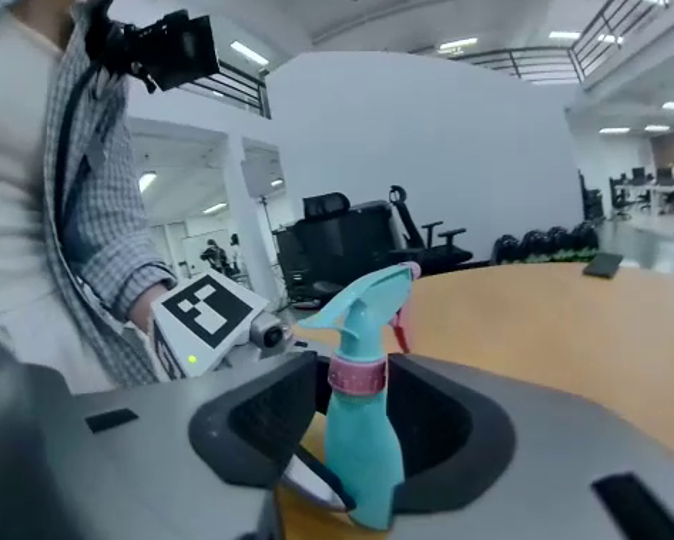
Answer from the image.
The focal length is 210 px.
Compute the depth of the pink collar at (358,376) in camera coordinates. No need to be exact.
Measured from the camera, the pink collar at (358,376) is 0.1 m away.
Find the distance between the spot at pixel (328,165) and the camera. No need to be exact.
The camera depth at the spot at pixel (328,165) is 2.6 m.
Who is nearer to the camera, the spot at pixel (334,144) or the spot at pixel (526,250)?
Looking at the spot at pixel (334,144) and the spot at pixel (526,250), the camera sits closer to the spot at pixel (526,250).
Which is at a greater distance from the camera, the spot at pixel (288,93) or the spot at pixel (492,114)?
Of the two, the spot at pixel (288,93) and the spot at pixel (492,114), the farther is the spot at pixel (288,93).
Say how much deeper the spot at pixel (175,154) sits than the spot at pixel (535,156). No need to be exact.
The range offset of the spot at pixel (175,154) beyond the spot at pixel (535,156) is 0.8 m.
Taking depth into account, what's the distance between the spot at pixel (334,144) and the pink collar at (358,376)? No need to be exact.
The spot at pixel (334,144) and the pink collar at (358,376) sit about 2.9 m from each other.
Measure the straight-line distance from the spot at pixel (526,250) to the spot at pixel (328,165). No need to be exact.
Measured point to point, the spot at pixel (526,250) and the spot at pixel (328,165) are 2.6 m apart.
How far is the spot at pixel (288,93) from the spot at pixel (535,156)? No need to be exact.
Between the spot at pixel (288,93) and the spot at pixel (535,156), the distance is 3.4 m.
